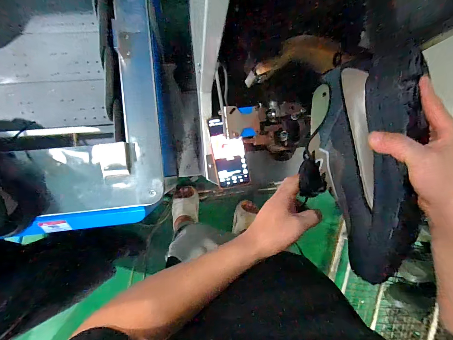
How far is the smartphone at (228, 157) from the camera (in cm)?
60.0
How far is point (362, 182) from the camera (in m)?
0.33
